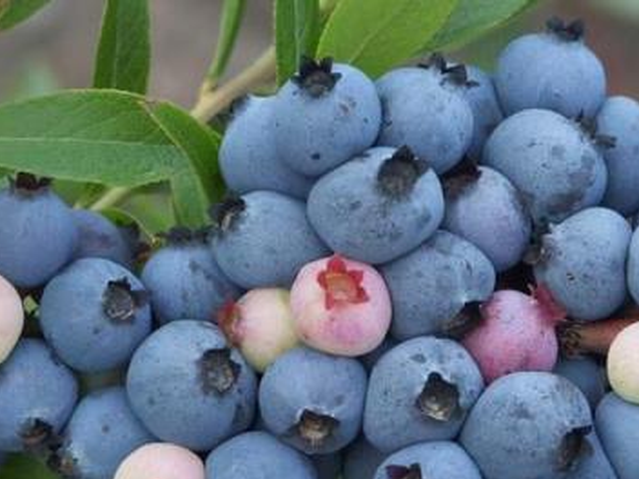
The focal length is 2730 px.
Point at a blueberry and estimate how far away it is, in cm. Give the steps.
Position in the image: (376, 205)
Opposite edges: (311, 222), (440, 189)
Apparent size = √((440 − 311)² + (222 − 189)²) = 133 px
Physical size ≈ 1.6 cm
Distance from the camera = focal length × physical size ÷ apparent size = 2730 × 1.6 ÷ 133 = 32.8 cm
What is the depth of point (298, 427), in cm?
33.2
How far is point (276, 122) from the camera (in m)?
0.338
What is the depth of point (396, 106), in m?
0.340
